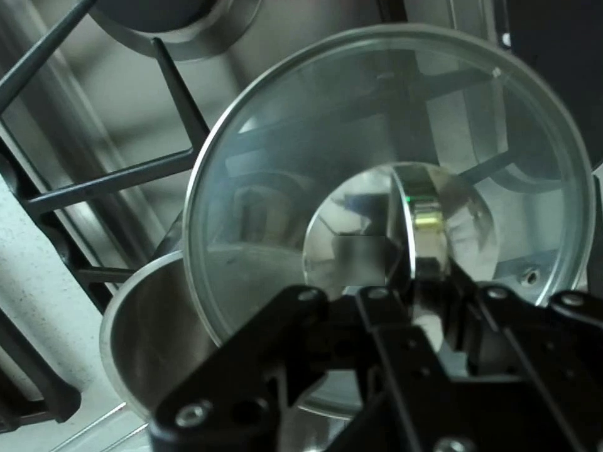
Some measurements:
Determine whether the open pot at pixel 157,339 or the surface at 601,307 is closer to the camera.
The surface at 601,307
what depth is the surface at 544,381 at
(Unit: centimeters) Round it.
8 cm
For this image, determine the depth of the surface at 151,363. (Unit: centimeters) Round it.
28 cm
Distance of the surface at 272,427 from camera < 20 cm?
Yes
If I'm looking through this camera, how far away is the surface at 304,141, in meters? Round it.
0.19 m
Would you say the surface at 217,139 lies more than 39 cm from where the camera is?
No
